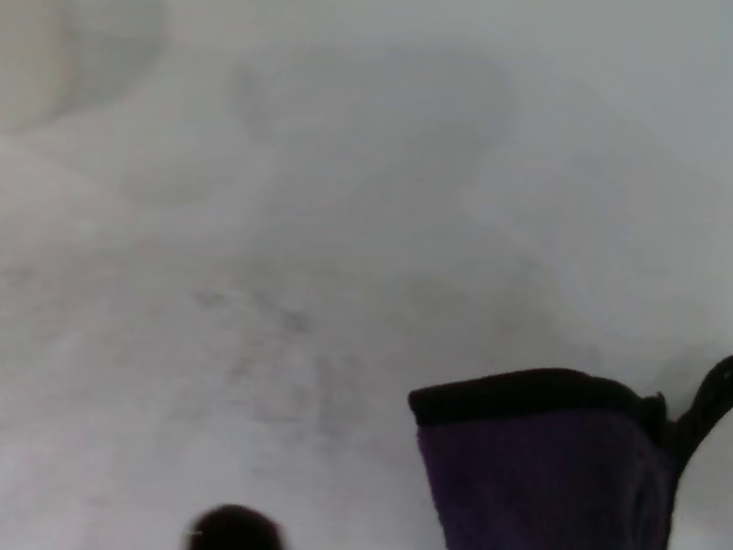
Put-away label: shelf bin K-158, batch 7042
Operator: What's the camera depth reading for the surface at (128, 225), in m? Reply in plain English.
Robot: Depth: 0.308 m.
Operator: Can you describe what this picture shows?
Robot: A dark purple fabric item with black trim and a black loop lies on a pale, smudged surface, with a dark rounded shape at the bottom edge and a blurry pale object in the top left corner.
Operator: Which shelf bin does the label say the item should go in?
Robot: The label says it should go in shelf bin K-158.
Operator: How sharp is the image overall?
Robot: The image is soft and somewhat blurry, with little fine detail.
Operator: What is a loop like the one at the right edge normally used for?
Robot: Hanging something up
